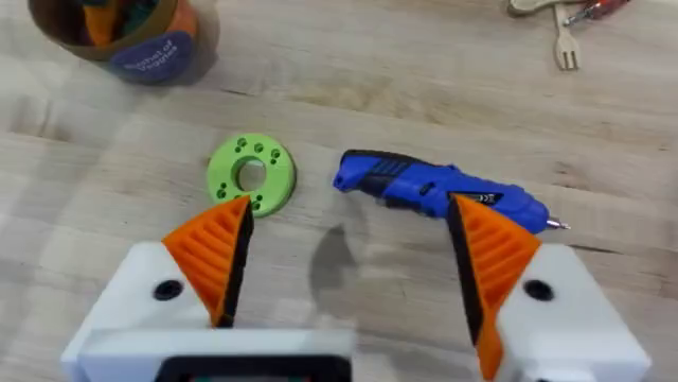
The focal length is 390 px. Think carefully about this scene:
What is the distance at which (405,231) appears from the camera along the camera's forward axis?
398mm

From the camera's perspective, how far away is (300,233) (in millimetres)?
404

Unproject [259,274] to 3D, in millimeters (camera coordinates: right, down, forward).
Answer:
(-87, 92, 399)

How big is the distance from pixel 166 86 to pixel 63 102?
124 millimetres

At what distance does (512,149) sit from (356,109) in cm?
17.0

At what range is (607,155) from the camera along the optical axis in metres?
0.400

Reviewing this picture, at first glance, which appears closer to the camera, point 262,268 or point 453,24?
point 262,268

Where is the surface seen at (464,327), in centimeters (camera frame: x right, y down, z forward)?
(11.8, 13.8, 37.7)

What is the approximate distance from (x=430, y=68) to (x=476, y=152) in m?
0.107

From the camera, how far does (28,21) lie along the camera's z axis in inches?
18.71

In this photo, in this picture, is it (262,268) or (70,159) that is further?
(70,159)

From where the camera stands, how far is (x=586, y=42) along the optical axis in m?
0.425

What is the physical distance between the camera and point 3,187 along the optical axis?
0.435m

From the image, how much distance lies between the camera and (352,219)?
404 millimetres

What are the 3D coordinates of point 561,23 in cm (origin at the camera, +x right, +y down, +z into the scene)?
(24.0, -17.8, 42.6)

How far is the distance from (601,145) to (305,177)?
0.310 metres

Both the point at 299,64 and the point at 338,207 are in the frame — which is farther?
the point at 299,64

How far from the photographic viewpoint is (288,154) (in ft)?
1.352

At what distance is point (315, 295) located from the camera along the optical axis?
39.1 cm

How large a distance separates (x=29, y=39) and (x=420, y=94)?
0.474m

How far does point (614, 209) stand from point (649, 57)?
0.572ft
